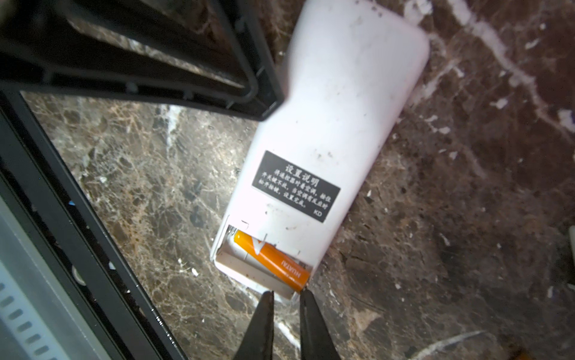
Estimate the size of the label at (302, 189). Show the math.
Actual size ≈ 3.7 cm
Endpoints: (258, 167), (332, 205)
Apparent size = √((332 − 258)² + (205 − 167)²) = 83 px
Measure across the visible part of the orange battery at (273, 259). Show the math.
Actual size ≈ 4.0 cm
Endpoints: (236, 231), (305, 283)
Apparent size = √((305 − 236)² + (283 − 231)²) = 86 px
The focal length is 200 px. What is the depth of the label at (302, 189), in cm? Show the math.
Depth = focal length × actual size ÷ apparent size = 200 × 3.7 ÷ 83 = 8.9 cm
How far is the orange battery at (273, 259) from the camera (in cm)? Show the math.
Depth = focal length × actual size ÷ apparent size = 200 × 4.0 ÷ 86 = 9.3 cm
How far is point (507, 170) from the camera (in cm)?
9.5
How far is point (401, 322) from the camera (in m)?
0.117
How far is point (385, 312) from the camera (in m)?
0.117
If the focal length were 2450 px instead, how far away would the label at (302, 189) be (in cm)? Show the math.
Depth = focal length × actual size ÷ apparent size = 2450 × 3.7 ÷ 83 = 109.2 cm
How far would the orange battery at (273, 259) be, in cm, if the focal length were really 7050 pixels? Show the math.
Depth = focal length × actual size ÷ apparent size = 7050 × 4.0 ÷ 86 = 327.9 cm
